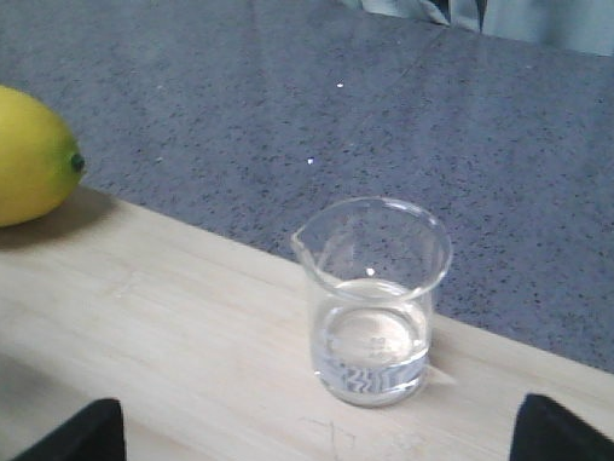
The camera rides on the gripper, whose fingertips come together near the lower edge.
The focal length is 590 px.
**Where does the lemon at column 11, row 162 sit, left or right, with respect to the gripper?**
Left.

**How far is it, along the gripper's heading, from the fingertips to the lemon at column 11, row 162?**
About 15.6 cm.

